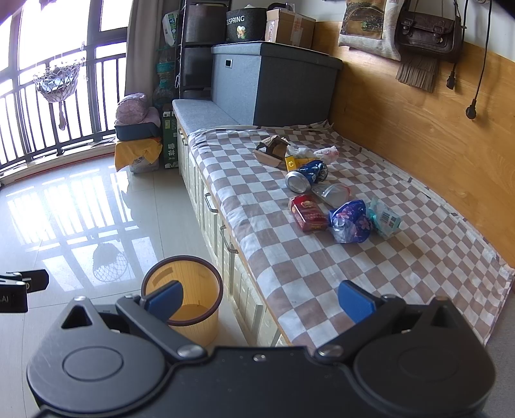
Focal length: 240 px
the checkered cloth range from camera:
44.6 cm
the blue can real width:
5.9 cm
